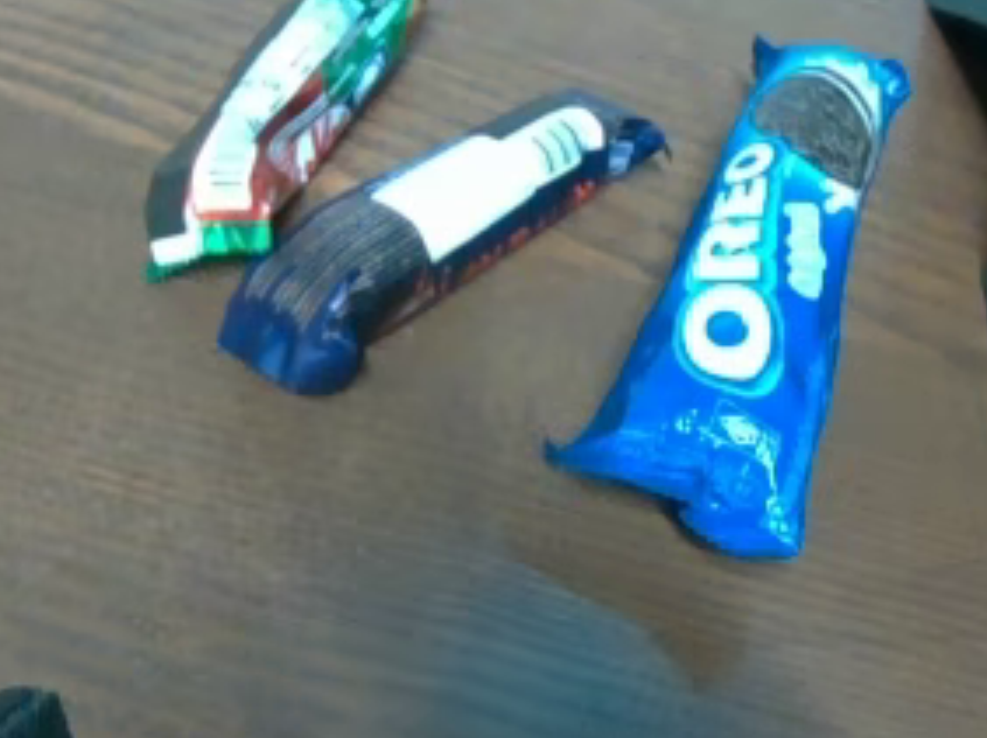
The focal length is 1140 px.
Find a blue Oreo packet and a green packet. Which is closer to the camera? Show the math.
Blue Oreo packet: pixel (701, 435), depth ≈ 24.9 cm
Green packet: pixel (320, 57), depth ≈ 30.1 cm
Compare the depths: 24.9 < 30.1
Closer to the camera: blue Oreo packet
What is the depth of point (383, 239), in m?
0.266
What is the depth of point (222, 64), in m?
0.331
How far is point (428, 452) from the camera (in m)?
0.264
